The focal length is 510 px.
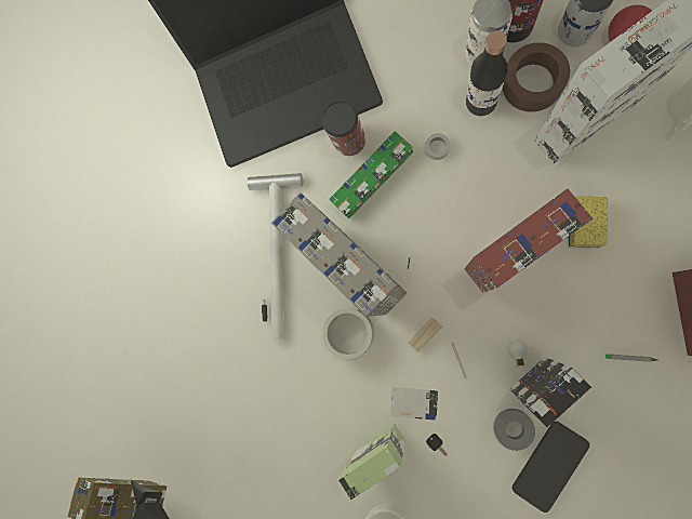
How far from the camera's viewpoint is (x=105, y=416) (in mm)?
1067

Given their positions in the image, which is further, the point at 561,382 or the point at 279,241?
the point at 279,241

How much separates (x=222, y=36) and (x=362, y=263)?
2.133 feet

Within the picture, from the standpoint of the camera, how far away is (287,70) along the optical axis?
1.064m

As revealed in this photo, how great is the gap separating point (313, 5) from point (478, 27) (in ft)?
1.182

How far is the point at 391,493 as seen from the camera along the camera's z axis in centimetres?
96.0

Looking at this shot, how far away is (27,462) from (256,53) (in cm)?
98.7

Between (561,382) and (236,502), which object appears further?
(236,502)

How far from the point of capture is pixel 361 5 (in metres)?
1.065

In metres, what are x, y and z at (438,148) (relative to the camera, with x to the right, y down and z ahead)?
(0.181, -0.218, 1.010)

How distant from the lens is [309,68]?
105.6 cm

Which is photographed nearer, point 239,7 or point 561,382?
point 561,382

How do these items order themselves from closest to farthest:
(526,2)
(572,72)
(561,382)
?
(561,382) → (526,2) → (572,72)

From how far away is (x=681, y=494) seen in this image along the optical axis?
883 mm

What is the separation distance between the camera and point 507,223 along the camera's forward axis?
3.198 feet

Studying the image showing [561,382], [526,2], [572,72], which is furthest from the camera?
[572,72]

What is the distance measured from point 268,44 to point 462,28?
15.63 inches

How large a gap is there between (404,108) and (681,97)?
48.5 cm

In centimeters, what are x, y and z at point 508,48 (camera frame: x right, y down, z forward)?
(31.9, -41.4, 100.7)

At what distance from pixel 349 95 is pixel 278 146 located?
0.581ft

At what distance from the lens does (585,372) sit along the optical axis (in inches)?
36.49

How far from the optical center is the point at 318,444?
3.251ft

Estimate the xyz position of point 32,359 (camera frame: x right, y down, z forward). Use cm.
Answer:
(-67.3, 21.5, 110.7)
